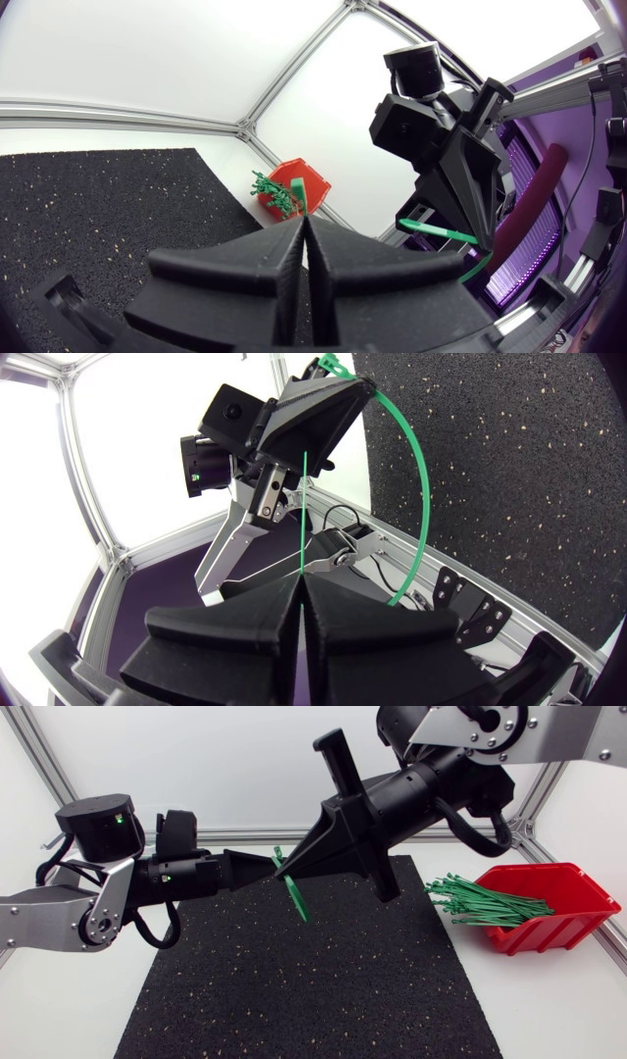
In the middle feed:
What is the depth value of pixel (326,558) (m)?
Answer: Roughly 0.423 metres from the viewpoint.
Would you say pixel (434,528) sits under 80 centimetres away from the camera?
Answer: Yes.
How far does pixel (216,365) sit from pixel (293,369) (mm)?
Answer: approx 250 millimetres
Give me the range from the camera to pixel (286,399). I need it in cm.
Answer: Depth: 13.7 centimetres.
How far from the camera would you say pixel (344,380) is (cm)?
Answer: The depth is 9.7 centimetres.
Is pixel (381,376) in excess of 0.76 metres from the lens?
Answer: No.
